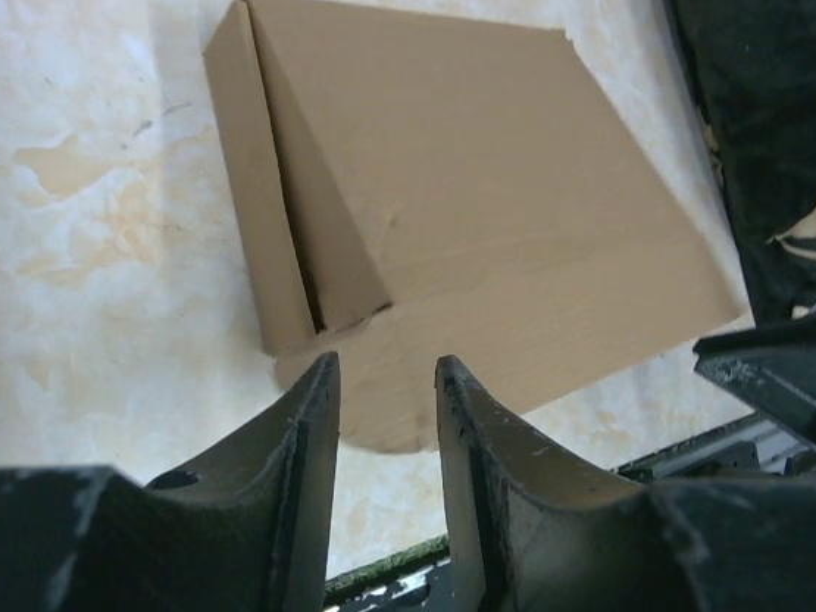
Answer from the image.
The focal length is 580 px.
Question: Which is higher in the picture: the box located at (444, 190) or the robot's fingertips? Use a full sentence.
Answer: The box located at (444, 190) is higher in the picture.

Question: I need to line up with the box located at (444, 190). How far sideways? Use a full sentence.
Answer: To line the gripper up with the box, it needs to move 0.9 inches to the right.

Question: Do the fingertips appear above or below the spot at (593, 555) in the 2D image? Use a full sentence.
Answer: The fingertips appear above the spot at (593, 555) in the 2D image.

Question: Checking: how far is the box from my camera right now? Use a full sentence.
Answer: The box appears at a camera distance of 11.1 inches.

